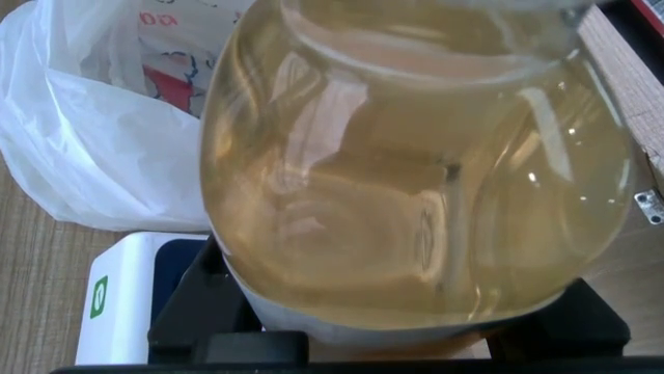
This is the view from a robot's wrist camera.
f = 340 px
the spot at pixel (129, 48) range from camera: 26 cm
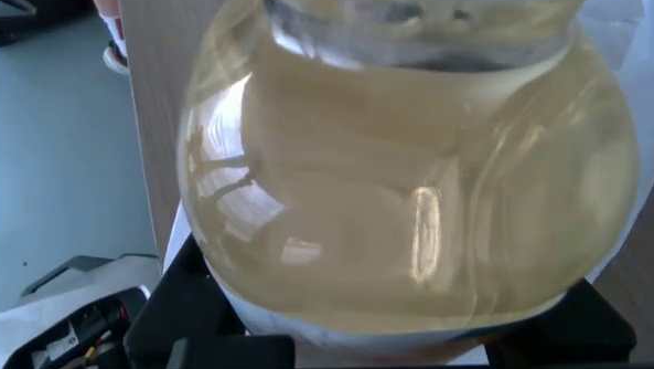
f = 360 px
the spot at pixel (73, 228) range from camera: 107 cm
